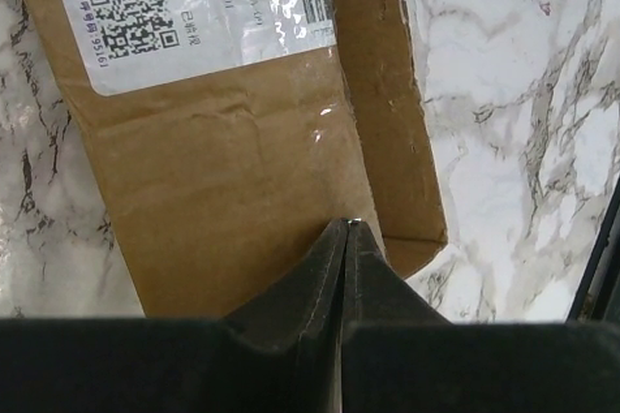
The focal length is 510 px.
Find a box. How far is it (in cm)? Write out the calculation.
Location: (225, 155)
Endpoints: (60, 88), (404, 28)
Size in pixels = √((404 - 60)² + (88 - 28)²) = 349 px
Real size ≈ 9.7 cm
Depth = focal length × real size / size in pixels = 510 × 9.7 / 349 = 14.2 cm
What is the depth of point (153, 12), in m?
0.117
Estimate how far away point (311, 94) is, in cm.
14.0
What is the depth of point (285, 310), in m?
0.082
